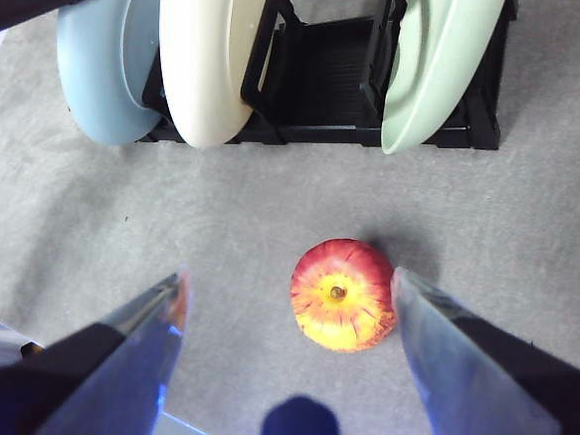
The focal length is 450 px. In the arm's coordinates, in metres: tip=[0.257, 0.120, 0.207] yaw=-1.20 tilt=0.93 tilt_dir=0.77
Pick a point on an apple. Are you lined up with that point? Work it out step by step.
Apple: at (335, 270)
Where the gripper would land if it went straight down: (432, 357)
Error right in the image: about -0.040 m
Error up in the image: about 0.044 m
Image right, in the arm's axes = (cos(yaw), sin(yaw)) = (cos(-1.20), sin(-1.20)) = (0.362, -0.932)
Image up, in the arm's axes = (-sin(yaw), cos(yaw)) = (0.932, 0.362)
Move = error right * image right + error up * image up = -0.040 * (0.362, -0.932) + 0.044 * (0.932, 0.362) = (0.027, 0.053) m
Target = tip + move = (0.257, 0.120) + (0.027, 0.053) = (0.284, 0.173) m
Length of the move = sqrt(0.027^2 + 0.053^2) = 0.059 m
Lined up (within 0.02 m)? 0.059 >= 0.02, so no
